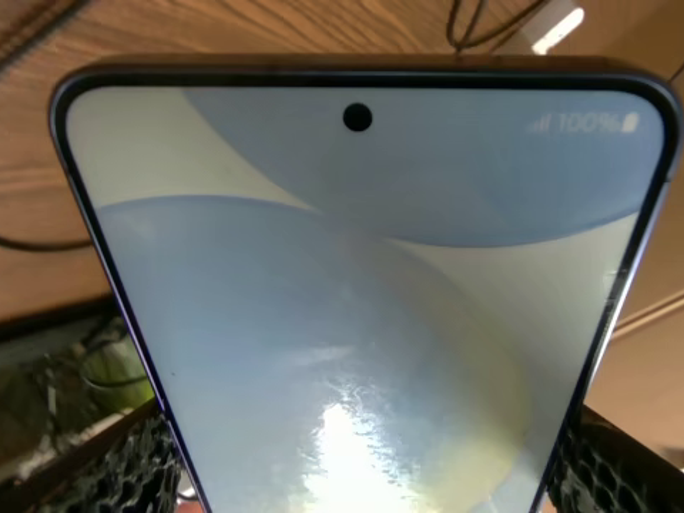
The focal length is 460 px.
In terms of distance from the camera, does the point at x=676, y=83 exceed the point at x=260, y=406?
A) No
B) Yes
B
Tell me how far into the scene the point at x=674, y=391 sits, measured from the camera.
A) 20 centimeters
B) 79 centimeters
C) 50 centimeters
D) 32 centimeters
B
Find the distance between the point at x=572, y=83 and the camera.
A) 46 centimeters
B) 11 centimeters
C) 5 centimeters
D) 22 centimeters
C
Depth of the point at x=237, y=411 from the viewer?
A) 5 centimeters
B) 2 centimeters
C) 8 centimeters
C
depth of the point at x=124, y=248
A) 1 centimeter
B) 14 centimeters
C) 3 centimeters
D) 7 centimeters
D
